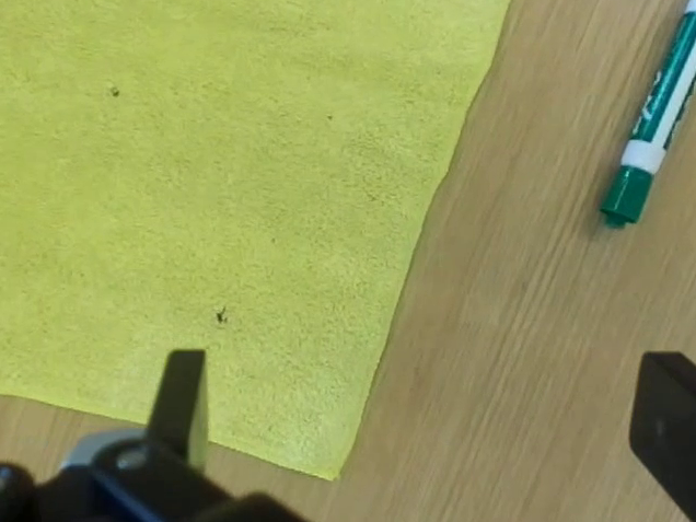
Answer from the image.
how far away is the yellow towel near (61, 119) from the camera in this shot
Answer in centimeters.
34.0

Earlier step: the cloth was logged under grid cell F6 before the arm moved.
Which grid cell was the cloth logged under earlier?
The cloth was logged under grid cell F6.

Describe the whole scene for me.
A yellow-green cloth with a few small dark specks lies flat on a wood-grain surface, filling much of the left side of the view. A green and white marker lies at the upper right. Dark gripper parts show at the lower left and right edges.

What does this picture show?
It shows a yellow-green cloth and a green and white marker on a wooden surface, with black gripper fingers at the edges.

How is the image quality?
The scene is evenly lit but the picture is a little soft, with fine detail slightly blurred.

